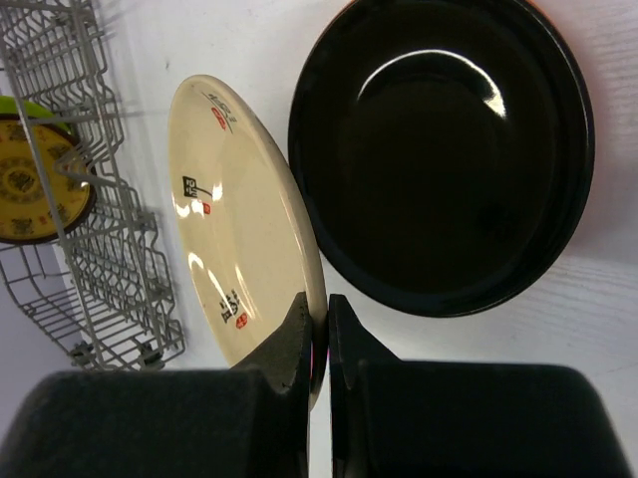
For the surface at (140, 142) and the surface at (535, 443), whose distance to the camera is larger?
My answer is the surface at (140, 142).
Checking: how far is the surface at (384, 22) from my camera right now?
The surface at (384, 22) sits about 0.168m away.
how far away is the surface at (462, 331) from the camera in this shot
Close to 0.208m.
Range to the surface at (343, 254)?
Somewhere near 0.220m.
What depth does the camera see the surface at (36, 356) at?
Maybe 0.794m.
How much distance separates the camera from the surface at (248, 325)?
0.211m from the camera.
